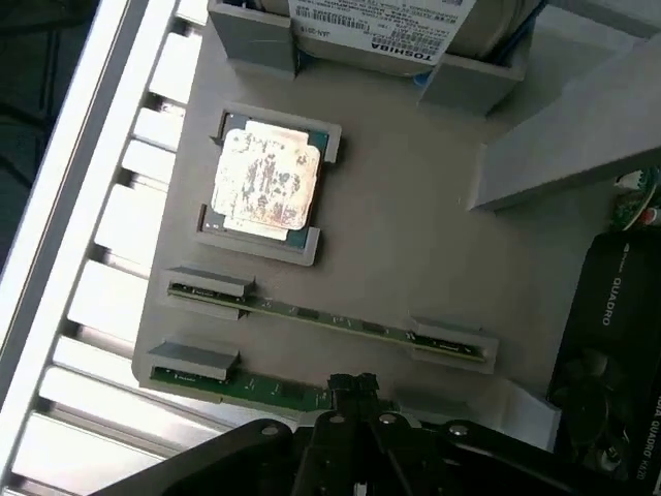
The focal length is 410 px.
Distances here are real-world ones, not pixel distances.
How far are the spot at [160, 205] and the spot at [39, 240] from each other? Answer in a sentence. The vector from the spot at [160, 205] to the spot at [39, 240] has a length of 6.2 cm.
How much distance separates the camera from the spot at [378, 428]? Use a full sentence. The camera's distance to the spot at [378, 428] comes out to 10.3 cm.
Can you tell how far the spot at [364, 220] is from the camera? Answer in a sentence. The camera is separated from the spot at [364, 220] by 19.4 cm.
Next: depth of the spot at [600, 169] minus depth of the spot at [172, 467]. Answer in a sentence. The distance from the camera to the spot at [600, 169] exceeds that to the spot at [172, 467] by 2.7 cm.
How far from the camera would you say the spot at [160, 205] is? Answer in a sentence. Along the camera's viewing axis, the spot at [160, 205] is 19.9 cm out.
The spot at [39, 240]: less than 15 cm from camera? True or false? false
What's the depth to the spot at [167, 182]? Answer in a sentence. The spot at [167, 182] has a depth from the camera of 20.0 cm.
